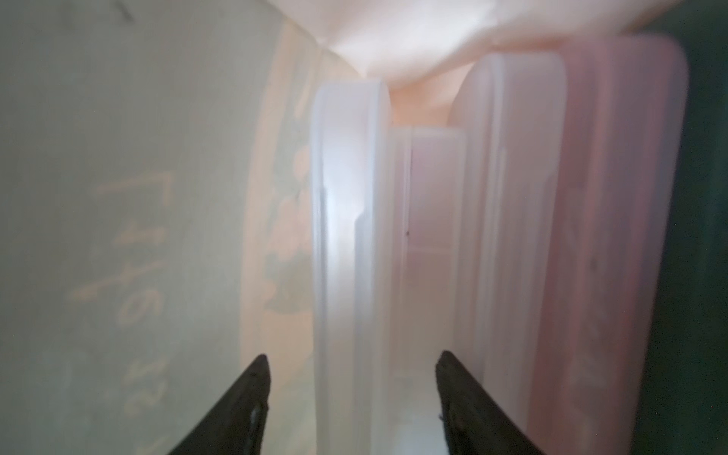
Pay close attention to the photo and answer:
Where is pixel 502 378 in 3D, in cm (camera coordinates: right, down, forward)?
(5.8, 5.7, 10.0)

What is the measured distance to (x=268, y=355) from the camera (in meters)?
0.175

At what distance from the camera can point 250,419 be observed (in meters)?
0.079

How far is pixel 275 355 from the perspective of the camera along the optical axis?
0.180m

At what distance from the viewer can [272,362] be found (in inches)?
7.05

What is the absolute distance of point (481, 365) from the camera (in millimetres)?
99

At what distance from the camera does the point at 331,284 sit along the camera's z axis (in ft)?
0.283

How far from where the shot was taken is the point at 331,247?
0.085 meters

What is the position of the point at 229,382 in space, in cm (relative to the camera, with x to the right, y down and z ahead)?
(-7.6, 9.0, 15.2)

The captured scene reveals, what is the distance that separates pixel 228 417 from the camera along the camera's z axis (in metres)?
0.067

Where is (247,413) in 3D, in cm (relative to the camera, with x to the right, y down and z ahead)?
(-3.3, 5.4, 7.6)

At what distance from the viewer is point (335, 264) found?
8.5 centimetres
